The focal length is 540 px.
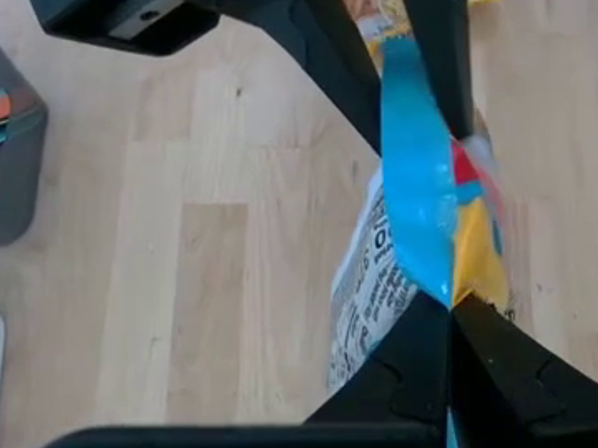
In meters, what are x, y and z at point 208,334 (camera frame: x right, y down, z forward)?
(-0.061, 0.077, 0.393)

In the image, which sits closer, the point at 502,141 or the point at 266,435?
the point at 266,435

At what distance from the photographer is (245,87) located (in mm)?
441

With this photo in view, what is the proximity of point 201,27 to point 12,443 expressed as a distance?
317mm

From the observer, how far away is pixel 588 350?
36.1cm

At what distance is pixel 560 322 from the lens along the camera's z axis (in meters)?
0.369

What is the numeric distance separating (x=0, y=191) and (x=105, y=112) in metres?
0.098

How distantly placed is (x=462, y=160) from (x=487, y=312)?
52 millimetres

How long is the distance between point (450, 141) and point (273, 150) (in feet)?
0.991

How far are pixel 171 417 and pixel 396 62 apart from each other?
309 millimetres

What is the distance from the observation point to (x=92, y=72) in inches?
17.94

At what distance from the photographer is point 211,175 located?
42.3cm

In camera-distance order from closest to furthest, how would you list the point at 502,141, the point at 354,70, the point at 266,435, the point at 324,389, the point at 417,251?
the point at 266,435 < the point at 417,251 < the point at 354,70 < the point at 324,389 < the point at 502,141

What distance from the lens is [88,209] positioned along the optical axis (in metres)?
0.426

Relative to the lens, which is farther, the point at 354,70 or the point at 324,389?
the point at 324,389

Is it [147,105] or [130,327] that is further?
[147,105]

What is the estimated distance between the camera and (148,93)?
0.447 meters

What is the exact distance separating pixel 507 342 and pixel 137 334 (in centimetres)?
35.7

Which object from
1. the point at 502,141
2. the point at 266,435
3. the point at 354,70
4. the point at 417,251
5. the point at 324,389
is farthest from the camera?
the point at 502,141

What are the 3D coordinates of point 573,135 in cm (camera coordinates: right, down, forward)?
(22.2, -7.2, 40.4)

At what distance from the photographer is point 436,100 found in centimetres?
14.0

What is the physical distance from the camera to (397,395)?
2.49 inches

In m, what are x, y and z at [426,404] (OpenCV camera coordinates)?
(0.015, 0.021, 0.061)
